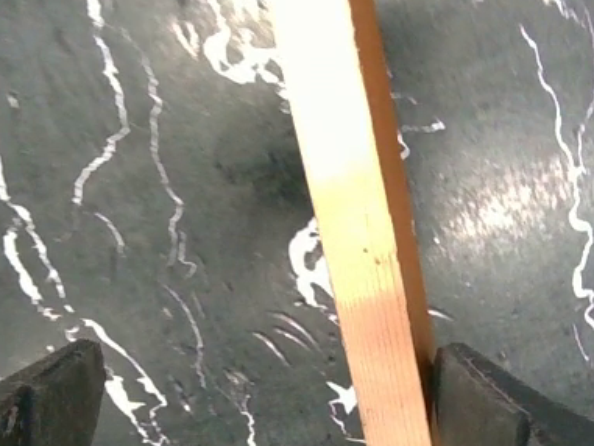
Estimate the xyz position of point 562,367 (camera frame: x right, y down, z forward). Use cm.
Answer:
(9.4, 5.1, 23.5)

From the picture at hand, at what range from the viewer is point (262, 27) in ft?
0.698

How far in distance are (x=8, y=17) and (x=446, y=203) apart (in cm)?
15.2

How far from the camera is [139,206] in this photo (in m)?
0.232

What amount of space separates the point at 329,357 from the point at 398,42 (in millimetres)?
110

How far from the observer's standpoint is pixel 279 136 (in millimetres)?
221

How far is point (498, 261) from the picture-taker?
8.93 inches

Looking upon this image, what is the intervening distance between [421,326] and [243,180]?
0.325 feet

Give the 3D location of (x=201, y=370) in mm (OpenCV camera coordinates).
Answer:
(-35, 55, 248)

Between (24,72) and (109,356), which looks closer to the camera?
(24,72)

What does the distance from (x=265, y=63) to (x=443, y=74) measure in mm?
55

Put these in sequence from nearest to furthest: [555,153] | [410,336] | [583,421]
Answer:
[583,421], [410,336], [555,153]

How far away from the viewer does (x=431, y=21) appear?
0.683 feet

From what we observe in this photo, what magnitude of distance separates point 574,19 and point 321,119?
11.4 cm

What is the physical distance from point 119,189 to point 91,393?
0.105 m

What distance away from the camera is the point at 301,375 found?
0.245m

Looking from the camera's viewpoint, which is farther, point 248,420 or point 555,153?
point 248,420

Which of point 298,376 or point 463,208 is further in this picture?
point 298,376

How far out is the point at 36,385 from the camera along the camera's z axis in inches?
4.37

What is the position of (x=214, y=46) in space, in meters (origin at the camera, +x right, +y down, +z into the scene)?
(-0.026, -0.055, 0.215)

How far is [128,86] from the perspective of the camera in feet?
0.725

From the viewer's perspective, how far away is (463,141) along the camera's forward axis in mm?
217

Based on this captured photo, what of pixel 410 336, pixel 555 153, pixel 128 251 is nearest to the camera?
pixel 410 336
